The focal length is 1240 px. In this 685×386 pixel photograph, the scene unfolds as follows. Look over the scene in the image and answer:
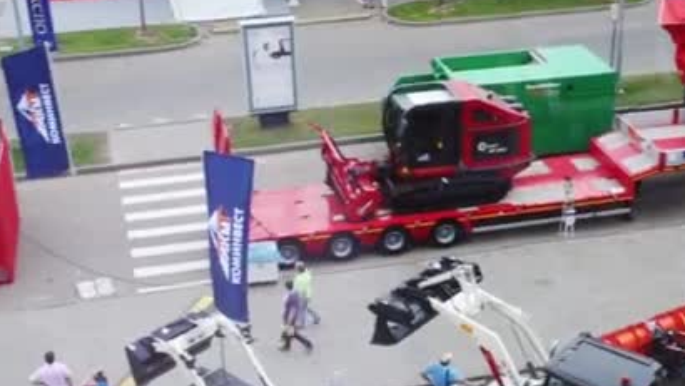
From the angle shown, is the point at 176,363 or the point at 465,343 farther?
the point at 465,343

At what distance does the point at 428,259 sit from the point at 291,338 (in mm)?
3528

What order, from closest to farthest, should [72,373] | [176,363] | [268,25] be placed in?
[176,363]
[72,373]
[268,25]

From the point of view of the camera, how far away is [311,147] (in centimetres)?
2565

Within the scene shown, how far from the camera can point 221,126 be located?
72.1 ft

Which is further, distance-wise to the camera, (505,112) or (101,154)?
(101,154)

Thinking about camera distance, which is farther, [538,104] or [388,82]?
[388,82]

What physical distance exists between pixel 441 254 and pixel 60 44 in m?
15.0

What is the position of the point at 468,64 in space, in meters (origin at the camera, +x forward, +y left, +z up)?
(25.02, -2.56, 2.61)

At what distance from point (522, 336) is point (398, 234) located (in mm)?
3802

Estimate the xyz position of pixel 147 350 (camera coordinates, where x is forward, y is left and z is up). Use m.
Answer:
(14.69, 2.30, -1.86)

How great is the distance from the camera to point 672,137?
75.5ft

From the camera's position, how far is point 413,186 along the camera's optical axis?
69.5ft

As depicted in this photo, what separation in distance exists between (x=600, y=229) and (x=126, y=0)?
18.9 metres

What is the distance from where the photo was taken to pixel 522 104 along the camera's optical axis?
23.4m

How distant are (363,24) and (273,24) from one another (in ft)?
27.1

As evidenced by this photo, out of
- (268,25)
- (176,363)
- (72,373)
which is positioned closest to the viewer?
(176,363)

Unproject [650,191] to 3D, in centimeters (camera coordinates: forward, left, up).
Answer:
(2333, -587, 3)

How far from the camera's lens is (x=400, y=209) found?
2137 centimetres

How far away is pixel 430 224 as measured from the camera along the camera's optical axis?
21282 mm

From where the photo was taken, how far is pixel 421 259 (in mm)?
21217

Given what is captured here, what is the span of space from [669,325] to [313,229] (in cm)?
659

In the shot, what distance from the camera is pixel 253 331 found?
63.0 ft
